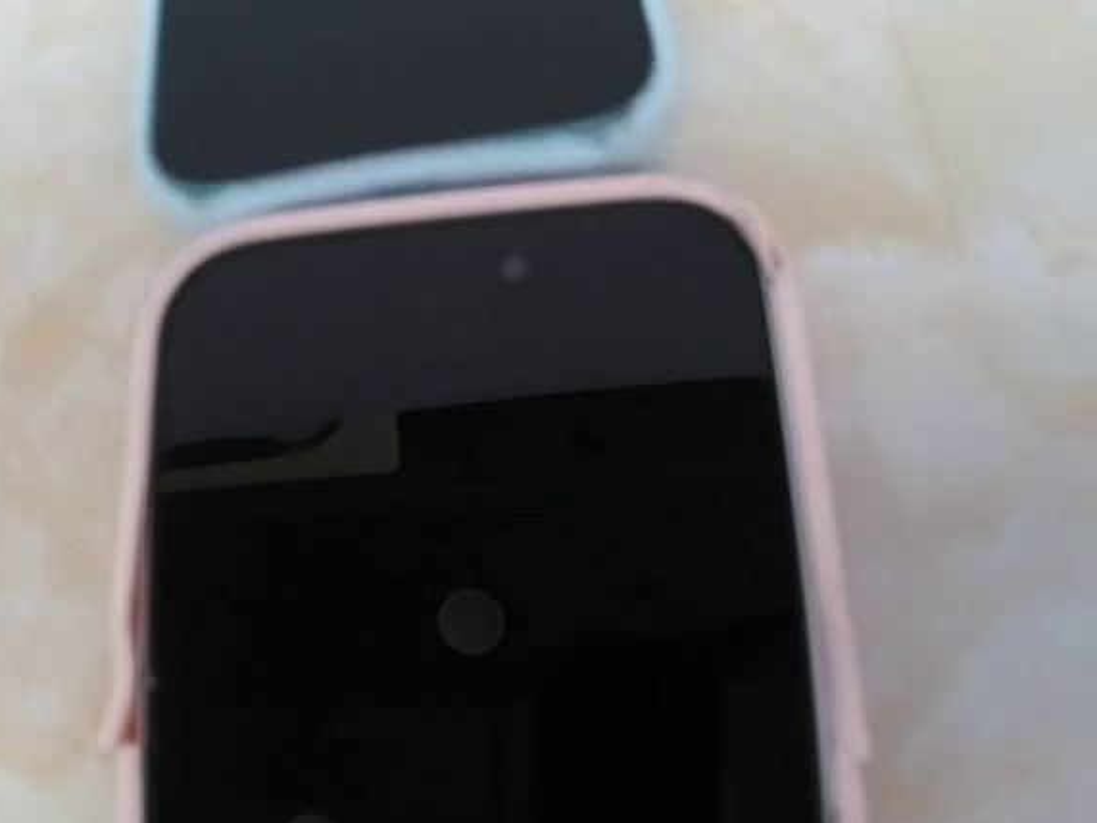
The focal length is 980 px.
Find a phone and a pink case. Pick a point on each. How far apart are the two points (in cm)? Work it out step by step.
Phone: pixel (496, 654), depth ≈ 10.4 cm
Pink case: pixel (834, 664), depth ≈ 9.6 cm
Offset across the image ≈ 3.5 cm
Depth offset = 10.4 - 9.6 = 0.8 cm
Total distance = √(offset across the image² + depth offset²) = √(3.5² + 0.8²) = 3.6 cm
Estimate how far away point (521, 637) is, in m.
0.104
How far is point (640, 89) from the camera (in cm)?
12.0
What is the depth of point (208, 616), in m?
0.109
